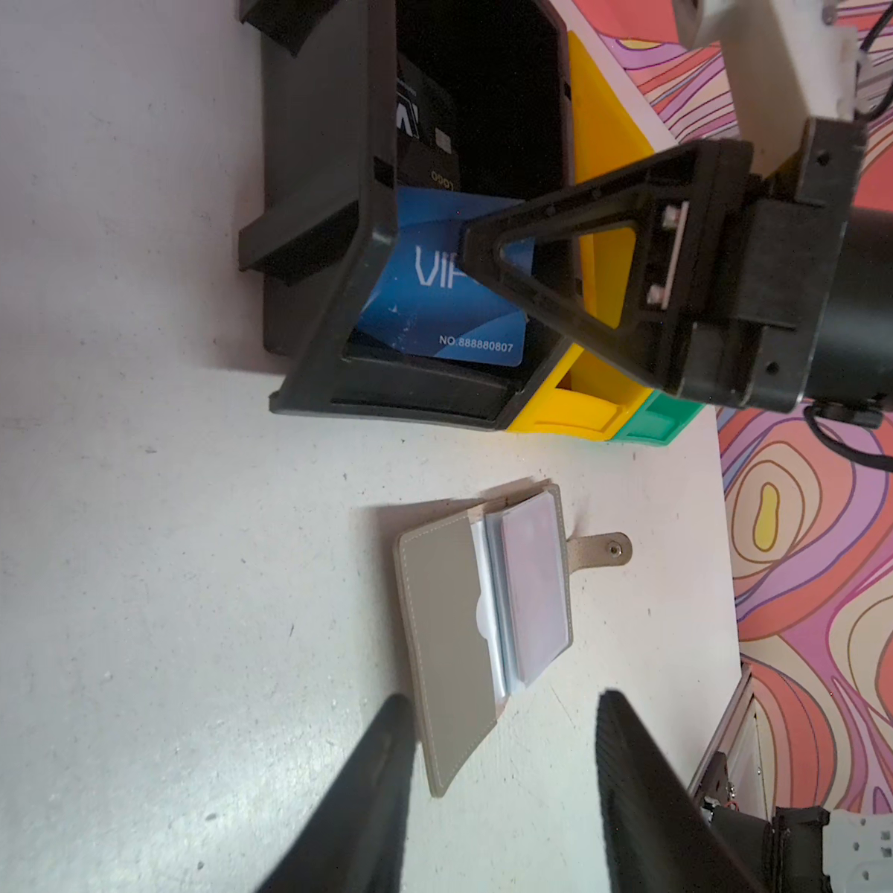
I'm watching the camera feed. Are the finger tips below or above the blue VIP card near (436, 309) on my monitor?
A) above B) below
B) below
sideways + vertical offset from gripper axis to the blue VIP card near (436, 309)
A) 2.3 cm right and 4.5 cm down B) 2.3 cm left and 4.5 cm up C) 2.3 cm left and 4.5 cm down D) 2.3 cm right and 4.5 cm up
B) 2.3 cm left and 4.5 cm up
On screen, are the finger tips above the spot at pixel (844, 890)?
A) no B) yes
B) yes
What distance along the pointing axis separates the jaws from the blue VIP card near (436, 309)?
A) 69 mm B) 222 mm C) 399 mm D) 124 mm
D) 124 mm
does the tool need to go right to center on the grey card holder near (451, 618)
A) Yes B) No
B) No
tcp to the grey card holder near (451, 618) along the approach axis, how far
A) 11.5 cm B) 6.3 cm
A) 11.5 cm
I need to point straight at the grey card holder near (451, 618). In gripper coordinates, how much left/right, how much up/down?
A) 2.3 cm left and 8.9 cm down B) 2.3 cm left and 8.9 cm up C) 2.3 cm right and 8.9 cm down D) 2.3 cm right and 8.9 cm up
A) 2.3 cm left and 8.9 cm down
